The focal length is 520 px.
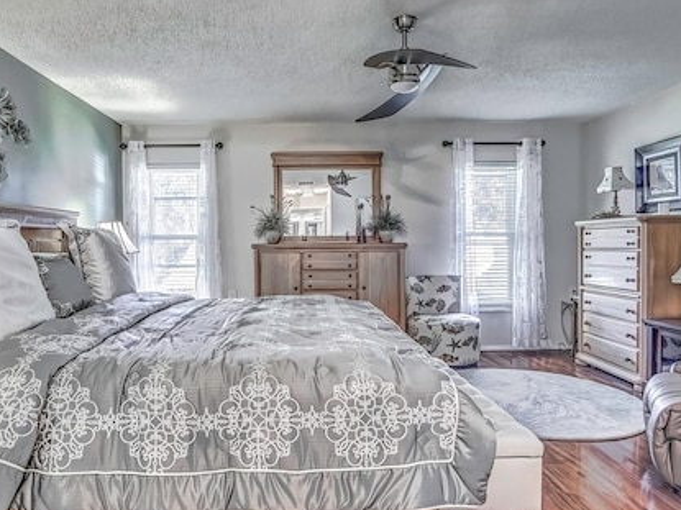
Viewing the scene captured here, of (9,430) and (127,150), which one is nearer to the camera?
(9,430)

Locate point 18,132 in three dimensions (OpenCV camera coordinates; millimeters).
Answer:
(-2287, -874, 3503)

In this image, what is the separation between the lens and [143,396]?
1823 millimetres

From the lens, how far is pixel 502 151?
5.97 m

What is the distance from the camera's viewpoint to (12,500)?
171cm

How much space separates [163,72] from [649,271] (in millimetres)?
4160

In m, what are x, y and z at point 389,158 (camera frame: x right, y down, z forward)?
(0.54, -1.09, 5.91)

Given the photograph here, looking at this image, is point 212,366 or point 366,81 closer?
point 212,366

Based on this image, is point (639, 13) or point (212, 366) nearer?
point (212, 366)

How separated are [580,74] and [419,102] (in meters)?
1.36

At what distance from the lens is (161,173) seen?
565cm

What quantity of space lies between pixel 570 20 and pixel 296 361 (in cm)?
267

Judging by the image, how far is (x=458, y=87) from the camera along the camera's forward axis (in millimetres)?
4562

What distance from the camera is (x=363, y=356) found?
2.01 metres

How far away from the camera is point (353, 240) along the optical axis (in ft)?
18.7

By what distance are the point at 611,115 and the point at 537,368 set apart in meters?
2.78

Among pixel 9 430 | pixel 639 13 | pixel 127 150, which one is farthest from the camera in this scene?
pixel 127 150

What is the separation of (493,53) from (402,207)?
240 cm

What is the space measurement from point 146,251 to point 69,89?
193 cm

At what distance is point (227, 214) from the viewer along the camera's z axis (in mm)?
5778

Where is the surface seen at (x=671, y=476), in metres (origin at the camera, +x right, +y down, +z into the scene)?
(1.58, 1.07, 2.62)

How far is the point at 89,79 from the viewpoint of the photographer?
156 inches

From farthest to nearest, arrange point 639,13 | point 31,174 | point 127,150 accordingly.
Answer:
point 127,150
point 31,174
point 639,13
